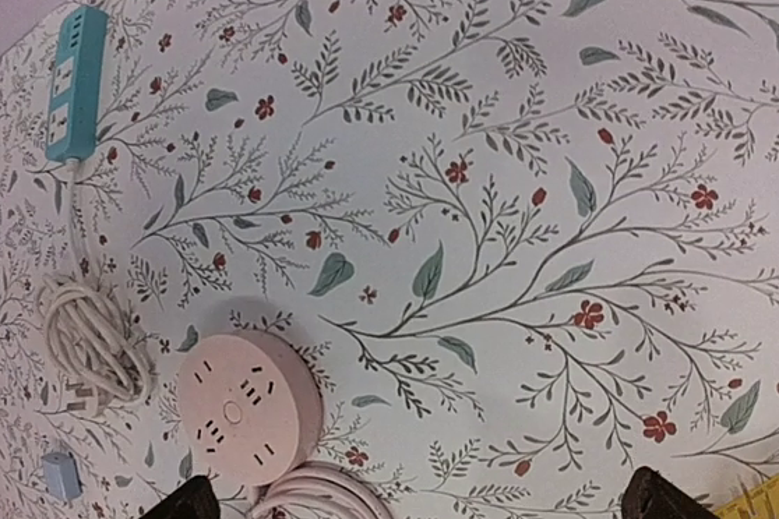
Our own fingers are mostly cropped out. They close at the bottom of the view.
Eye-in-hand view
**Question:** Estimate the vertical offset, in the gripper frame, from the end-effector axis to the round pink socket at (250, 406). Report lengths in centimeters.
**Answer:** 10.6 centimeters down

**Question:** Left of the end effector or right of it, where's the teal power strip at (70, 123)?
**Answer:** left

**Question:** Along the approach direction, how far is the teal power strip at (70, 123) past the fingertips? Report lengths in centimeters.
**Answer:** ~29.4 centimeters

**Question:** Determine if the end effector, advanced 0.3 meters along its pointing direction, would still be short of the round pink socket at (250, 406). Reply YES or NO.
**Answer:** NO

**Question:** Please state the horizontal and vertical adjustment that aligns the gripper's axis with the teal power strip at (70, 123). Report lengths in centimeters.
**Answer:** 30.6 centimeters left, then 5.8 centimeters up

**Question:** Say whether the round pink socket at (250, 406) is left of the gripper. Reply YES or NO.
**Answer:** YES

